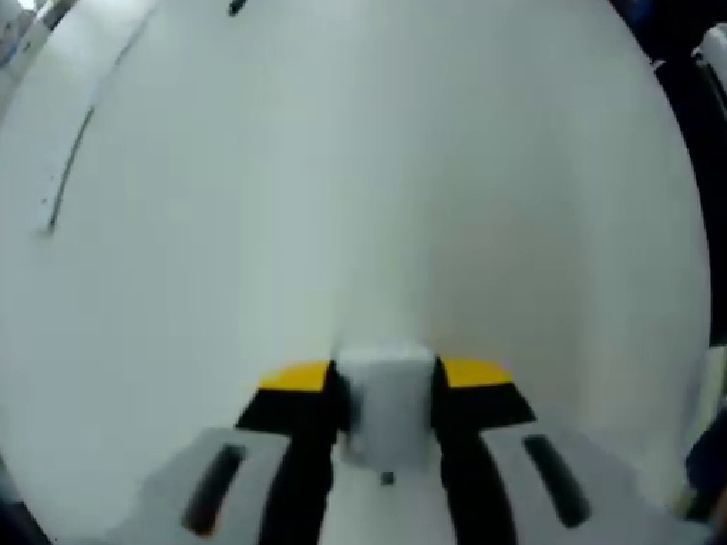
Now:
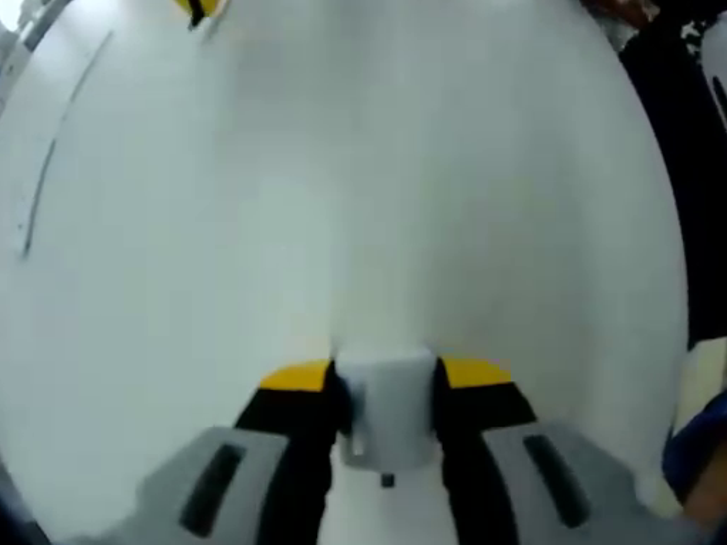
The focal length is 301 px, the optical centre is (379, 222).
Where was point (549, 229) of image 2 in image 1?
[622, 232]
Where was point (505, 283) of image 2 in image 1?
[594, 275]
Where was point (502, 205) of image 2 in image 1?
[591, 208]
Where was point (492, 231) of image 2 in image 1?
[585, 230]
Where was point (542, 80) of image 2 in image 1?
[610, 101]
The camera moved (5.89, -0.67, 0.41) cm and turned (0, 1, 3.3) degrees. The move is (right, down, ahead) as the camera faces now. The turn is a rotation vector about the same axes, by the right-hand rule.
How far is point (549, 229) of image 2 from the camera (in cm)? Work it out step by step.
Match in image 1: (622, 232)
Lens distortion: too large to triangulate
Estimated depth ≈ 14.0 cm
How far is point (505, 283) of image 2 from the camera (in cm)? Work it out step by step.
Match in image 1: (594, 275)
Lens distortion: too large to triangulate
Estimated depth ≈ 13.3 cm
